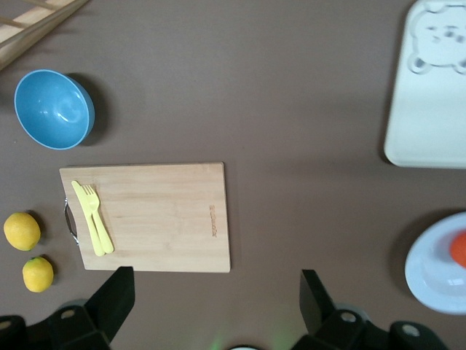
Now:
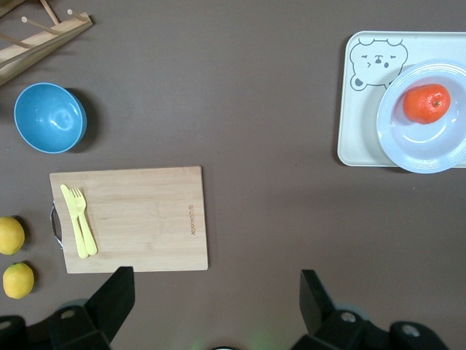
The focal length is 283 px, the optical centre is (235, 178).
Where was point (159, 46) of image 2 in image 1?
[173, 20]
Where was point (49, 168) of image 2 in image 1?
[58, 162]
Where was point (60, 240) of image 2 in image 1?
[75, 236]
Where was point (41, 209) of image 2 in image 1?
[55, 205]
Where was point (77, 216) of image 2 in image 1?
[91, 214]
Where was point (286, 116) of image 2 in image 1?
[325, 105]
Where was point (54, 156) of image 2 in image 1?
[63, 150]
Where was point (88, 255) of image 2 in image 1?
[104, 253]
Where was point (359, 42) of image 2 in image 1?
[425, 9]
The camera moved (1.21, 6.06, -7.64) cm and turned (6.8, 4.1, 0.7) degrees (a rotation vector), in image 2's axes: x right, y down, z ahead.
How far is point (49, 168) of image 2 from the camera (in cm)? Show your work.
Same point in image 1: (58, 162)
Lens distortion: small
With the camera's turn undone = (58, 162) rotated by (-6.8, -4.1, -0.7) degrees = (28, 198)
Disparity in y = 198 - 168 = 30 px
Pixels from centre = 198 - 178 = 20 px
Depth = (focal length × move down - pixels from centre × move ahead) / disparity = (283 × 6.06 - 20 × (-7.64)) / 30 = (1714.98 - (-152.8)) / 30 = 1867.78 / 30 = 62.3 cm
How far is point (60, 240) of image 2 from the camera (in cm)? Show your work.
Same point in image 1: (75, 236)
Lens distortion: small
With the camera's turn undone = (75, 236) rotated by (-6.8, -4.1, -0.7) degrees = (42, 278)
Disparity in y = 278 - 240 = 38 px
Pixels from centre = 278 - 178 = 100 px
Depth = (focal length × move down - pixels from centre × move ahead) / disparity = (283 × 6.06 - 100 × (-7.64)) / 38 = (1714.98 - (-764)) / 38 = 2478.98 / 38 = 65.2 cm
